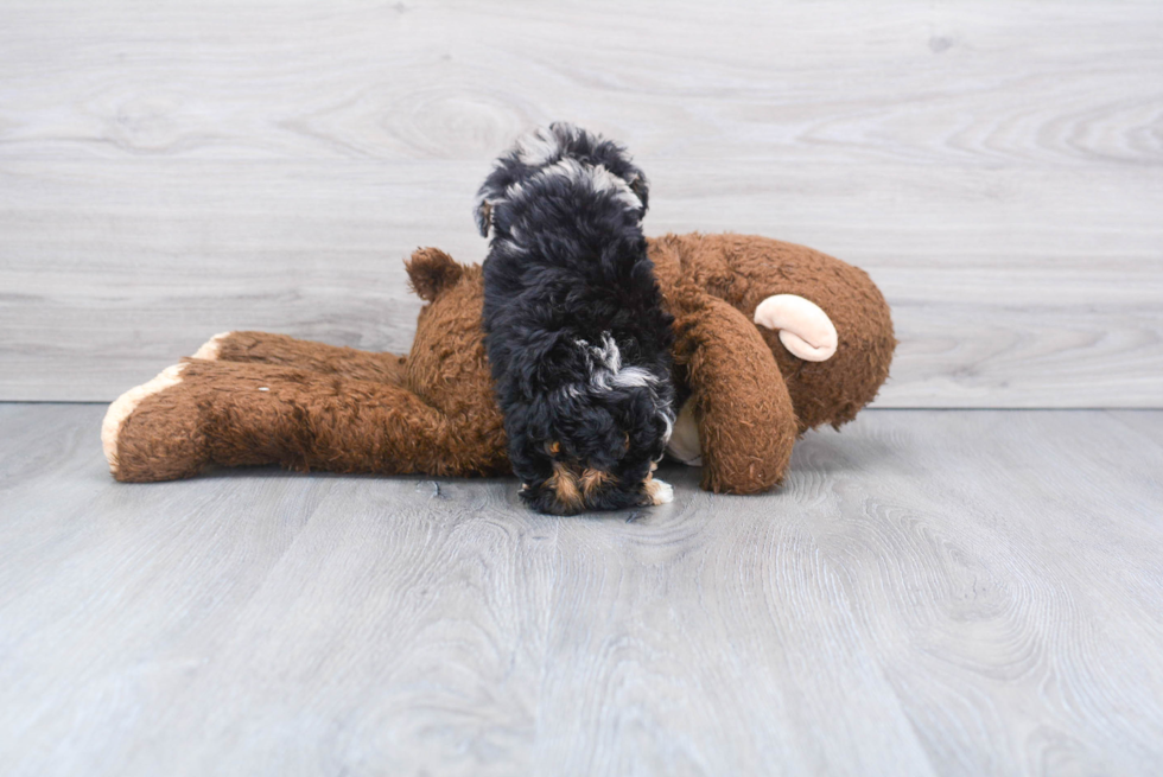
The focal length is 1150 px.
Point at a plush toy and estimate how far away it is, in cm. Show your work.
Position in the image: (446, 406)
Endpoints: (102, 430), (891, 335)
Size in the image = sqrt((891 - 102)^2 + (430 - 335)^2) = 795 px
True size: about 57.1 cm
Distance from the camera = focal length * true size / size in the image = 1150 * 57.1 / 795 = 82.6 cm
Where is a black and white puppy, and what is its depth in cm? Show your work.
Position in the image: (576, 323)
Endpoints: (554, 127), (597, 508)
Size in the image = sqrt((597 - 554)^2 + (508 - 127)^2) = 383 px
True size: about 25.5 cm
Distance from the camera = focal length * true size / size in the image = 1150 * 25.5 / 383 = 76.6 cm
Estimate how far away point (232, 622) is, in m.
0.638
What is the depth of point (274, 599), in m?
0.661
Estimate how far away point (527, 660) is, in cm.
61.1
